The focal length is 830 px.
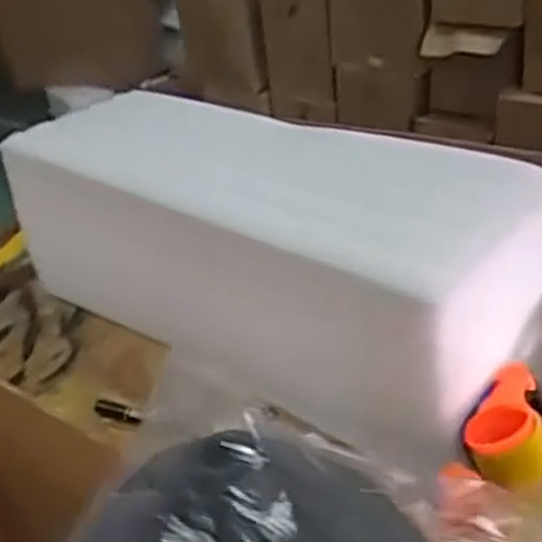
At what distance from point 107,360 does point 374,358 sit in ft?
1.591

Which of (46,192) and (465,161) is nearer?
(465,161)

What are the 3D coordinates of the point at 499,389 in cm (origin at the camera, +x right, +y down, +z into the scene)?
(26.1, 13.5, 94.6)

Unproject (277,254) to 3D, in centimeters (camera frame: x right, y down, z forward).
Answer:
(0.7, -1.8, 91.7)

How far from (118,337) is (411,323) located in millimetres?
551

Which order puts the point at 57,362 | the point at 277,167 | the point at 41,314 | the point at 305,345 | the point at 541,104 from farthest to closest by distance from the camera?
the point at 541,104 → the point at 41,314 → the point at 57,362 → the point at 277,167 → the point at 305,345

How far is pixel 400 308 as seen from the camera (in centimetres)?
81.9

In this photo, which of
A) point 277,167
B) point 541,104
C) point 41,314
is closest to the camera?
point 277,167

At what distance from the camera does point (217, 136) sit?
1.200m

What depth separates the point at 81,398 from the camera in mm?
1114

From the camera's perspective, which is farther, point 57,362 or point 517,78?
point 517,78

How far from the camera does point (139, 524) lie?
347 millimetres

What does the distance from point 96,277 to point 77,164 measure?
6.73 inches

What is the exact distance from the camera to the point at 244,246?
3.134ft

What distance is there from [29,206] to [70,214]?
0.450ft

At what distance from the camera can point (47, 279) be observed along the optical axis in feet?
4.311

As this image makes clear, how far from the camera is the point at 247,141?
1.133 metres

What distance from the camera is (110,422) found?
1082mm

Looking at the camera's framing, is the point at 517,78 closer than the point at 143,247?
No

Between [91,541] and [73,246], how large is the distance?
2.810 ft

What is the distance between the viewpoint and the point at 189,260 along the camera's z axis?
98.7 centimetres

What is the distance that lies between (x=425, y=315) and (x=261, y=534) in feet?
1.720

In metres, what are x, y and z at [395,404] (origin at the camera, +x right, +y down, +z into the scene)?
(0.136, 0.146, 0.903)
